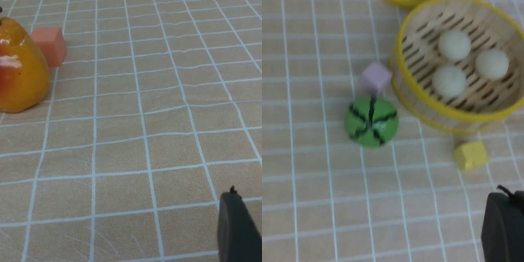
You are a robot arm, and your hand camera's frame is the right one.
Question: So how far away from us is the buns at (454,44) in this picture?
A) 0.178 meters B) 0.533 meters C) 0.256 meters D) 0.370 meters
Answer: B)

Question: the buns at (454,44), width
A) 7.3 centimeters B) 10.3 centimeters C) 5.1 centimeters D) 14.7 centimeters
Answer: C)

